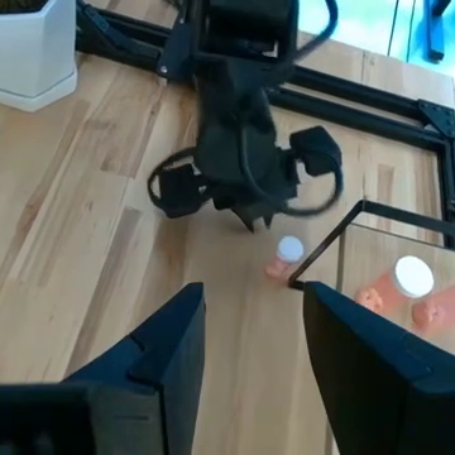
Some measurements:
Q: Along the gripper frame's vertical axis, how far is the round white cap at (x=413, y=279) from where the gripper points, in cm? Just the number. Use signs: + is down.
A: 6.8
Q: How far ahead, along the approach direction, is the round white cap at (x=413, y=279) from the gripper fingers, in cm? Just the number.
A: 13.7
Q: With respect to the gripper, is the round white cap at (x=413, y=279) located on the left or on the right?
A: right
